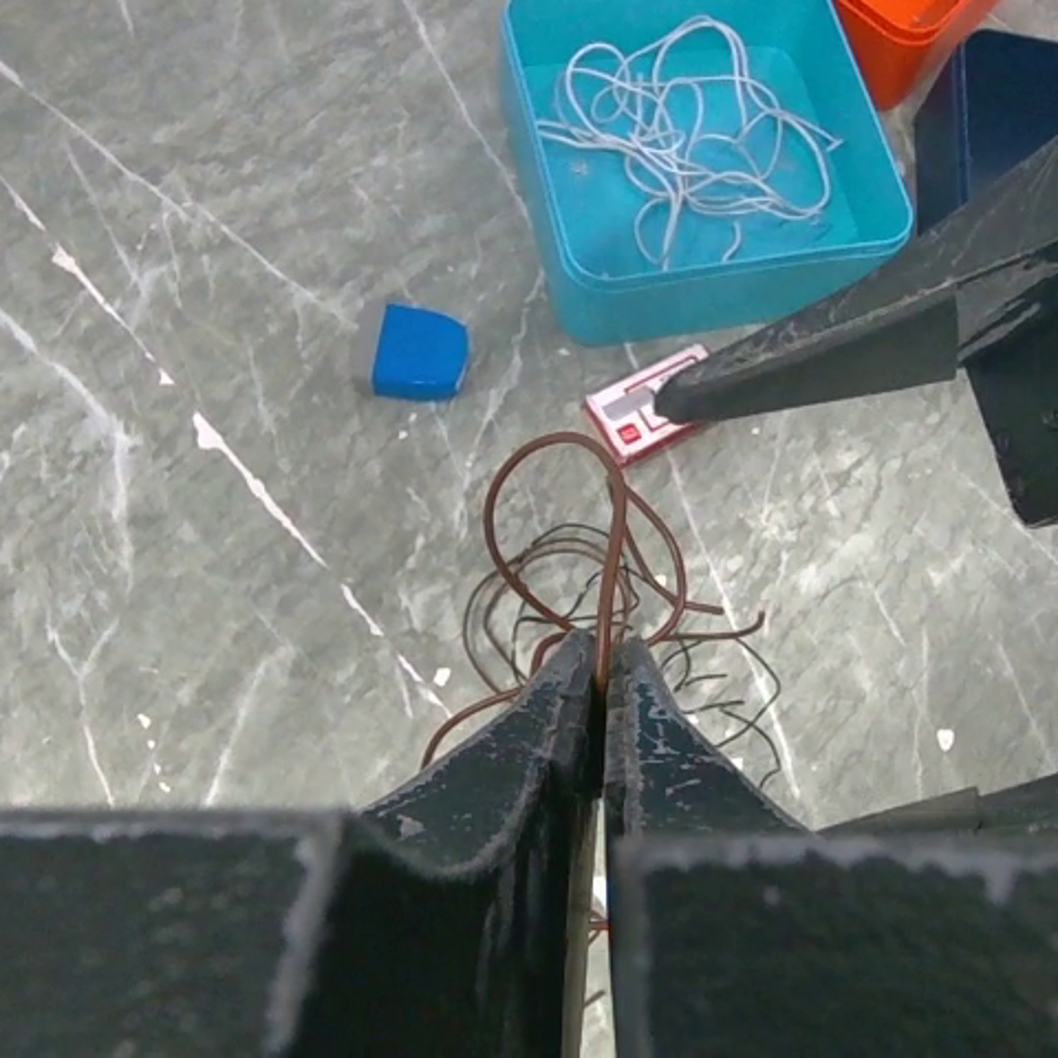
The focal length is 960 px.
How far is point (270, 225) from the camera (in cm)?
49.4
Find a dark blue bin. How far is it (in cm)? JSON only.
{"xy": [1017, 87], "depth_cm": 55.6}
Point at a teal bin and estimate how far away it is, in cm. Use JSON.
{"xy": [627, 298], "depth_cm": 46.3}
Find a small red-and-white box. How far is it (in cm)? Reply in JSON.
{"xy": [633, 430], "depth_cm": 47.2}
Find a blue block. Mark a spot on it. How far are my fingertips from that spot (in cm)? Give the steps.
Where the fingertips would meet: at (609, 646), depth ≈ 14.9 cm
Blue block: at (419, 364), depth ≈ 46.0 cm
Ahead = object depth − fingertip depth = 46.0 − 14.9 = 31.1 cm
Right of the fingertips ≈ -10.4 cm
Down from the fingertips ≈ -10.0 cm
Total distance = √(ahead² + right² + down²) = √(31.1² + (-10.4)² + (-10.0)²) = 34.3 cm
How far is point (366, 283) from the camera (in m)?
0.492
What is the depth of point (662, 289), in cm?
46.3
